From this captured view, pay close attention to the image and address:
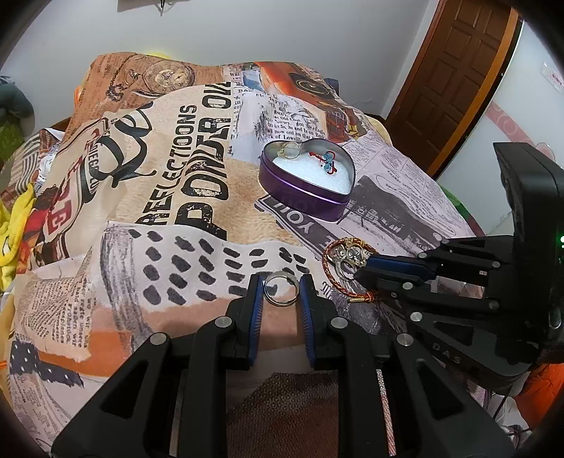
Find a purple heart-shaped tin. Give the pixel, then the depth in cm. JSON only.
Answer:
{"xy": [300, 196], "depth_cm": 19.7}

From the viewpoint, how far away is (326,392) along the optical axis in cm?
8.1

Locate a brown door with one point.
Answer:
[458, 70]

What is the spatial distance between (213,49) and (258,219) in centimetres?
131.0

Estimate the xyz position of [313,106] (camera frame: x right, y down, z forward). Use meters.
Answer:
(0.054, -0.214, 0.342)

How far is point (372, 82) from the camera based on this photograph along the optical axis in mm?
1524

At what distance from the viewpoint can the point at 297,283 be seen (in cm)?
13.4

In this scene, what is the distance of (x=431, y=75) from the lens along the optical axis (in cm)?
120.4

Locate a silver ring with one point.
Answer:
(280, 288)

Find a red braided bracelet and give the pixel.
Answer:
[333,278]

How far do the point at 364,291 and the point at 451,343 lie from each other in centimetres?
8.9

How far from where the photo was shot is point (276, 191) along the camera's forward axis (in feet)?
0.68

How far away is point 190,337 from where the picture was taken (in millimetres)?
72

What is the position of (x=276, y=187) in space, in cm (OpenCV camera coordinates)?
(-0.6, -3.8, 20.5)

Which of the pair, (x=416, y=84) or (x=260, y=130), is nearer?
(x=260, y=130)

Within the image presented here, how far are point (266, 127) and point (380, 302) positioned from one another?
9.60 inches

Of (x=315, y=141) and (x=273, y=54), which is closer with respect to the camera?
(x=315, y=141)

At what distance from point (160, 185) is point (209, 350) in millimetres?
155

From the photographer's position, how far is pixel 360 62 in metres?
1.31

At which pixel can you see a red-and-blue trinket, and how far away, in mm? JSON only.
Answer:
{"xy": [326, 163], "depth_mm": 235}

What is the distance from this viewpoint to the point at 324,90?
0.58 meters

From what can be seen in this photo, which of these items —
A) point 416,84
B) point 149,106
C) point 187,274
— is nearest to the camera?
point 187,274

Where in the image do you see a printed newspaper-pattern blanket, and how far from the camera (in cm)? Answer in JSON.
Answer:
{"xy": [176, 176], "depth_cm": 18.3}
